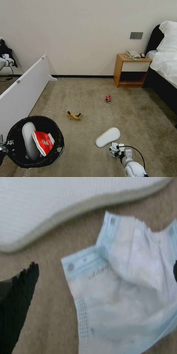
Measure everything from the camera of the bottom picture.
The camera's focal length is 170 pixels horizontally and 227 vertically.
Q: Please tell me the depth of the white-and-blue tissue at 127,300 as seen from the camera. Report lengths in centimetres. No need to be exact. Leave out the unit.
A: 15
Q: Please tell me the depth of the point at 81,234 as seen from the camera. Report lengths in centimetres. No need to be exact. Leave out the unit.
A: 19
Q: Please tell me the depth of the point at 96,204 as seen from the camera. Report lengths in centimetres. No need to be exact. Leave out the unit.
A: 18
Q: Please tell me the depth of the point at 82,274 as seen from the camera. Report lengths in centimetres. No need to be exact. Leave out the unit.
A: 16
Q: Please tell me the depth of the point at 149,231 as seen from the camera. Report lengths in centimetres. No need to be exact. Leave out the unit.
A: 17
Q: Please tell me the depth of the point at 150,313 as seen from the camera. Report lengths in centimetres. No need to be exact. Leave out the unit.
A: 14
